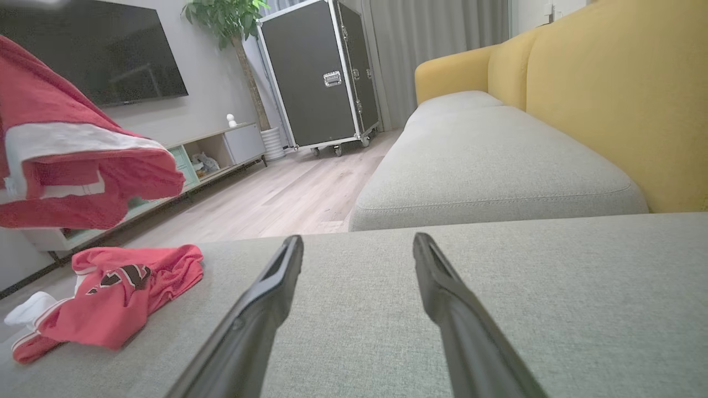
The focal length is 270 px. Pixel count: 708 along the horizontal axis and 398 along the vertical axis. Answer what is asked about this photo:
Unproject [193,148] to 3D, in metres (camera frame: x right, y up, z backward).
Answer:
(-1.496, 0.676, -2.524)

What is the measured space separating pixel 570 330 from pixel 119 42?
9.615 ft

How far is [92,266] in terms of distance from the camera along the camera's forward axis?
38.2 cm

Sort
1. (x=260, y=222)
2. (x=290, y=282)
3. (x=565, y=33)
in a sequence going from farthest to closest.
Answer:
(x=260, y=222) > (x=565, y=33) > (x=290, y=282)

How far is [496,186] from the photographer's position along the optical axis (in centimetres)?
52.8

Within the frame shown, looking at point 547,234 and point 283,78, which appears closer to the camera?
point 547,234

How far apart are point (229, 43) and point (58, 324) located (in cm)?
366.2

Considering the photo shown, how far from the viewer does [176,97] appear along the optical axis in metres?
2.36

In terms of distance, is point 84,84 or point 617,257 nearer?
point 617,257

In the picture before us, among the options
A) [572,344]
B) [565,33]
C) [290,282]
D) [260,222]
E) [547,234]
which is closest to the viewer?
[290,282]

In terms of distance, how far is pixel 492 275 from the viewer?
26.8 centimetres

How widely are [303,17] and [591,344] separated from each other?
2.74 metres

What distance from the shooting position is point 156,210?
7.880 ft

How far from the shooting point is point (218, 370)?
0.06 metres

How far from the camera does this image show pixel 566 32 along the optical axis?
2.687 ft

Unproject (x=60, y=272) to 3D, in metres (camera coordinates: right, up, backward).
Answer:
(-1.779, -0.311, -1.576)

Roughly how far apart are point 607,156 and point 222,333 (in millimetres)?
828

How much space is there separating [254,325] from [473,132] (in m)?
0.95

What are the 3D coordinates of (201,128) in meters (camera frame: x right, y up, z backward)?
(-1.511, 0.920, -2.677)

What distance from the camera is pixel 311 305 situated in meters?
0.28

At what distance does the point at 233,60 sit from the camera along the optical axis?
308.4cm

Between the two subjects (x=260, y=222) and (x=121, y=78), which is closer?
(x=260, y=222)

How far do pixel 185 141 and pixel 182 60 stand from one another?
1.00m
